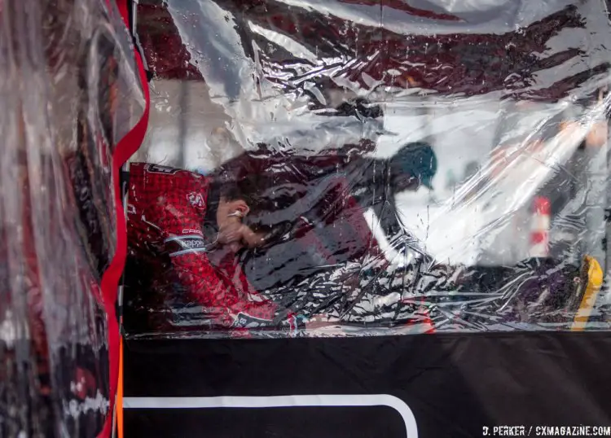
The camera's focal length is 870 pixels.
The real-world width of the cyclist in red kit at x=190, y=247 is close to 0.48 m.
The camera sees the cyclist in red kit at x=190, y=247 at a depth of 2.88 m.
